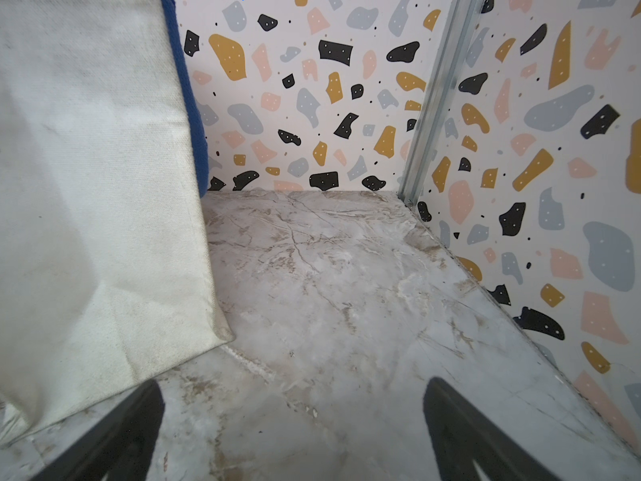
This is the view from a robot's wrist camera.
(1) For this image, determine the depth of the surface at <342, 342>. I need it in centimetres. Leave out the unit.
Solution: 24.3
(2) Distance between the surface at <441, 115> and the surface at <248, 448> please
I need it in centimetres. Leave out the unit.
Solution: 50.6
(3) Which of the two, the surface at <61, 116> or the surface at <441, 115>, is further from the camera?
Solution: surface at <441, 115>
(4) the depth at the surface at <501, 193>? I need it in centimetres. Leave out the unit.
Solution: 37.9
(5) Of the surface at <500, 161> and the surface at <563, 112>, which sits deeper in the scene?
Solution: surface at <500, 161>
